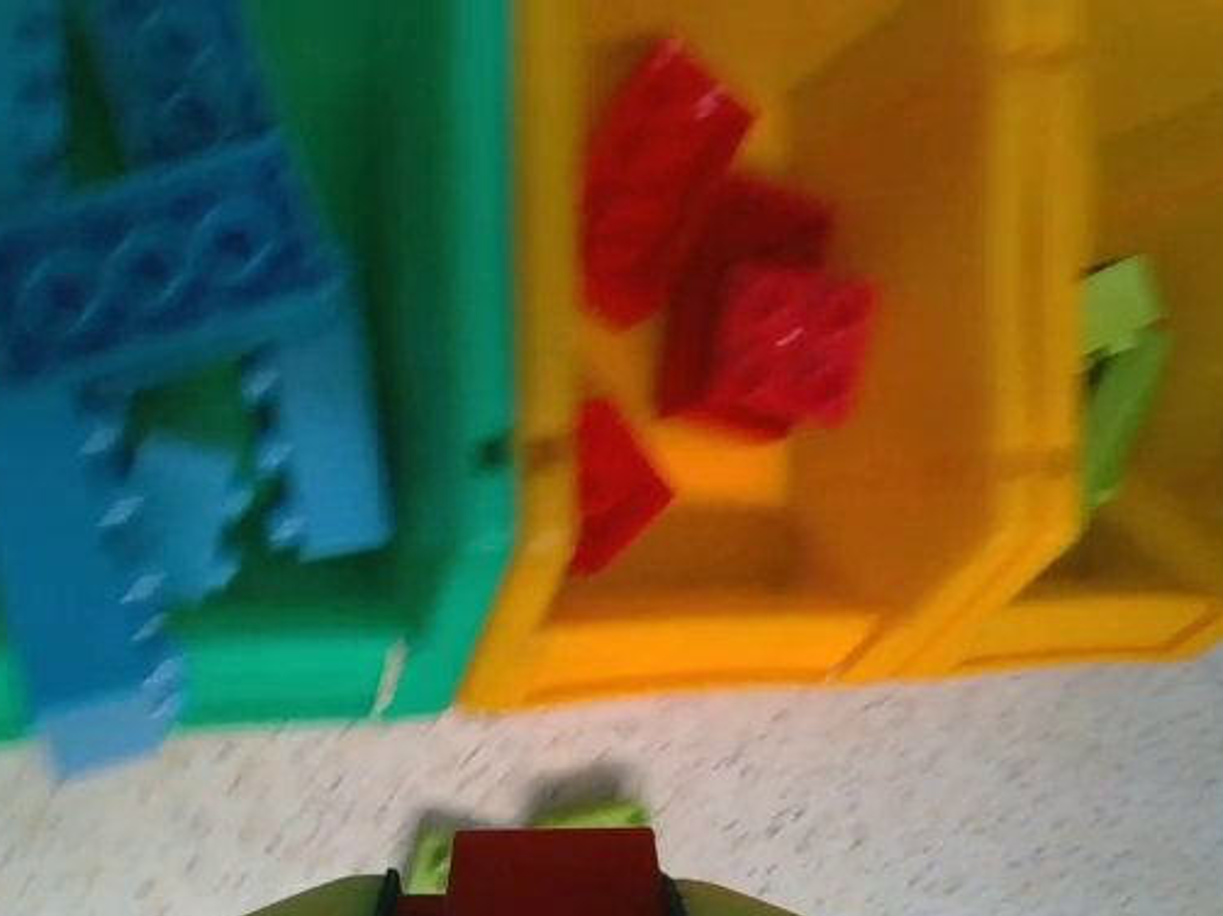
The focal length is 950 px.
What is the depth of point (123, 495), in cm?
16.8
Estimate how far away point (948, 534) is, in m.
0.212
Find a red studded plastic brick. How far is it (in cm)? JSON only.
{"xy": [793, 339], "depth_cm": 21.5}
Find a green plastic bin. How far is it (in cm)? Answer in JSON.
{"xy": [393, 91], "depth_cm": 20.6}
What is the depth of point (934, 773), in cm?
30.2
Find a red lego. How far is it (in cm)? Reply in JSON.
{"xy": [668, 140], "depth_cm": 23.3}
